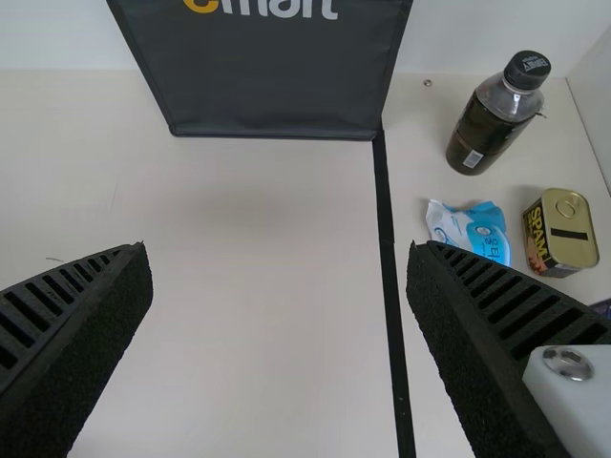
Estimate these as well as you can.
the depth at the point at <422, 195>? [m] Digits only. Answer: 0.513
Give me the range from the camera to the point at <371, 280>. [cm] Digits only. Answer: 45.8
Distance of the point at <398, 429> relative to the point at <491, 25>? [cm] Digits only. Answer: 56.1
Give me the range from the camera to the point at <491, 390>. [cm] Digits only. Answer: 6.6
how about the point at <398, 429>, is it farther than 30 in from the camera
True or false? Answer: False.
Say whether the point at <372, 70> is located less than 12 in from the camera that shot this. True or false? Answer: False.
